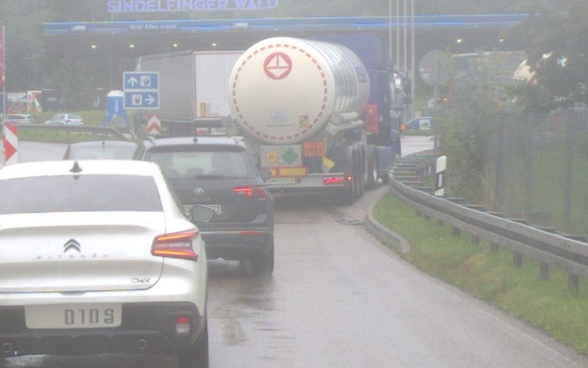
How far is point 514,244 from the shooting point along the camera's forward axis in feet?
96.1

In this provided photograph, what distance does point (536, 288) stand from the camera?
79.0ft

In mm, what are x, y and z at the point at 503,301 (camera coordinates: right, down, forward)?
(2107, 1174, 23963)

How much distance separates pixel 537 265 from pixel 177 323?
12.7 metres

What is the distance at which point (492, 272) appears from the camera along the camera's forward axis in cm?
2757

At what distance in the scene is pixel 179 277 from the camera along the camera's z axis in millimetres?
15044

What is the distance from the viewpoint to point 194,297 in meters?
15.0

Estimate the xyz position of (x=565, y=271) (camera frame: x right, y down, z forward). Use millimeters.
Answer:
(2715, 868, 23788)

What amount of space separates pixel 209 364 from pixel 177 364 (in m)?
0.20

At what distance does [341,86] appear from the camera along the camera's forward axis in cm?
4524

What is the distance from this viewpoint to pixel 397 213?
129ft

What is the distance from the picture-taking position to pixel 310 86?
45276 mm

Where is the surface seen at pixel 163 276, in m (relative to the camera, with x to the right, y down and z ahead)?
(-0.83, 0.58, 14.97)

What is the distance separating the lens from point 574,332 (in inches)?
787
